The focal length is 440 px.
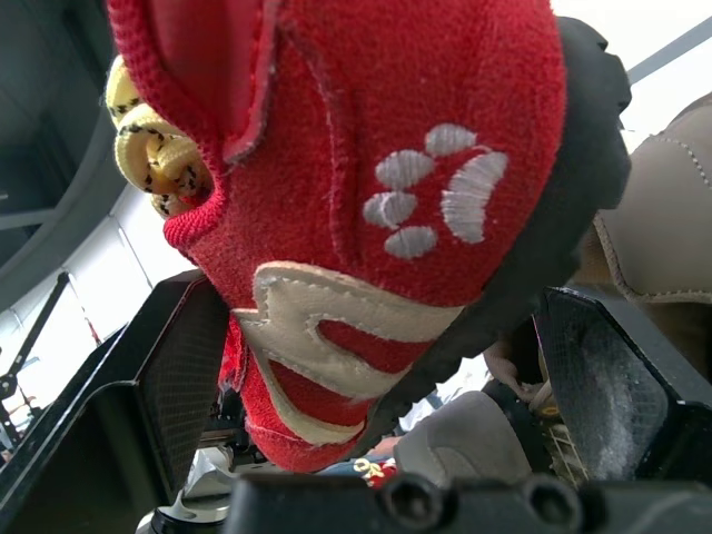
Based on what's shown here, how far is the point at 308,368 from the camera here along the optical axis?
0.085 meters

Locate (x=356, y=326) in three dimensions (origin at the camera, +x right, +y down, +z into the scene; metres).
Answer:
(0.000, 0.010, 0.075)

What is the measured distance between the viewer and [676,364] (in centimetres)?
6.3

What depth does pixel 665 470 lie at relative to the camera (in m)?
0.063

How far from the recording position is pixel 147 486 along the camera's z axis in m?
0.068

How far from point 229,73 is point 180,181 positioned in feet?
0.093

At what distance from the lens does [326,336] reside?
79 mm

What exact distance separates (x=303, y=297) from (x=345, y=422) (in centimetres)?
4.5

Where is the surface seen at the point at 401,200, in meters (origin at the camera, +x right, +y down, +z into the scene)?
(0.006, -0.009, 0.062)

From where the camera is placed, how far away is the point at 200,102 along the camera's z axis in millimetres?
63

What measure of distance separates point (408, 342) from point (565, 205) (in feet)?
0.124

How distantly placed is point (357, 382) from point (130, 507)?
0.140 feet

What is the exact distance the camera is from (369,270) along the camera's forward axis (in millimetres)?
67

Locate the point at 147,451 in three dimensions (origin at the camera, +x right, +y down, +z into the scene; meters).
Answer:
(-0.032, 0.028, 0.065)

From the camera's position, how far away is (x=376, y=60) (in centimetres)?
5.8

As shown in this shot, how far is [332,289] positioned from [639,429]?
2.05 inches

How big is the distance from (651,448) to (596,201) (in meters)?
0.042

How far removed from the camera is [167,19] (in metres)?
0.057
